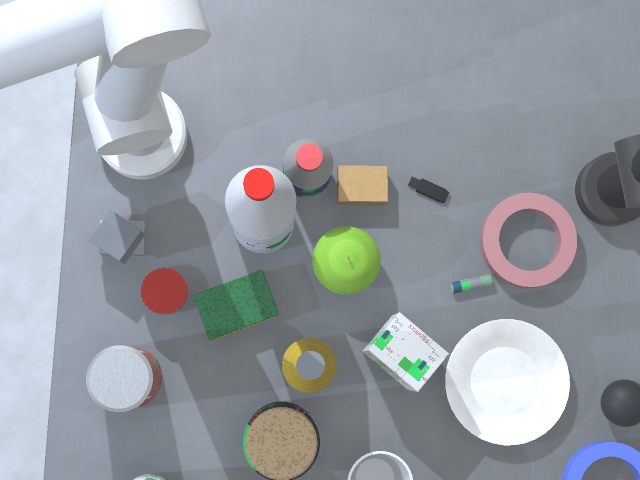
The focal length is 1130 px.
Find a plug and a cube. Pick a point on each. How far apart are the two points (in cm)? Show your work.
Plug: at (429, 189), depth ~ 139.6 cm
Cube: at (117, 237), depth ~ 131.5 cm
Gap across the image ~ 37.4 cm
Depth gap = 139.6 - 131.5 = 8.1 cm
Total distance = sqrt(gap across the image**2 + depth gap**2) = sqrt(37.4**2 + 8.1**2) = 38.3 cm
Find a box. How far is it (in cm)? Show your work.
Location: (405, 352)
Edges: (379, 330), (432, 374)
Size in the image = sqrt((432 - 379)**2 + (374 - 330)**2) = 69 px
True size ~ 7.8 cm
Distance = focal length * true size / size in the image = 1130 * 7.8 / 69 = 127.7 cm
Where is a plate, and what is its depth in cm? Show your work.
Location: (507, 382)
Edges: (507, 319), (507, 444)
Size in the image = 444 - 319 = 125 px
True size ~ 14.9 cm
Distance = focal length * true size / size in the image = 1130 * 14.9 / 125 = 134.7 cm
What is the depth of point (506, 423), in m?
1.367
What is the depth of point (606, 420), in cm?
138.0
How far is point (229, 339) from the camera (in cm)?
137.5
